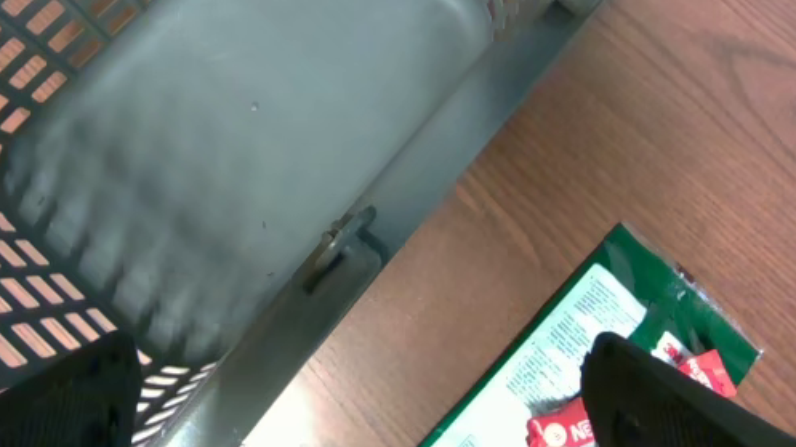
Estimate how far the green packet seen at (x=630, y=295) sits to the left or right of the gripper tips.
right by 21.0 centimeters
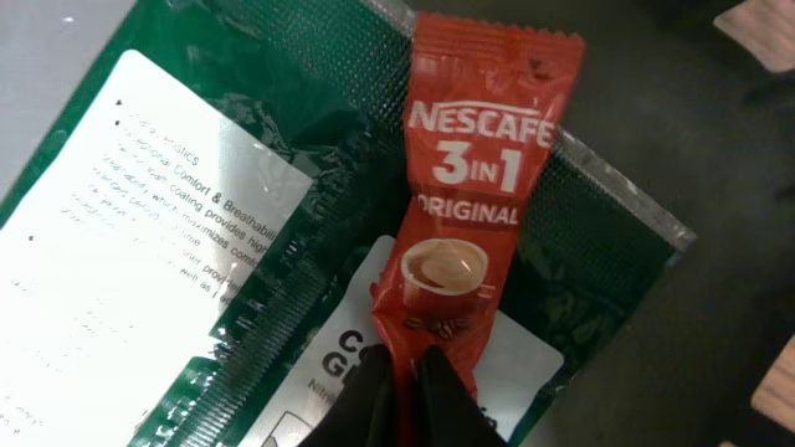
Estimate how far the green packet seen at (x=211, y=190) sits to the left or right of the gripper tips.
left by 4.4 centimeters
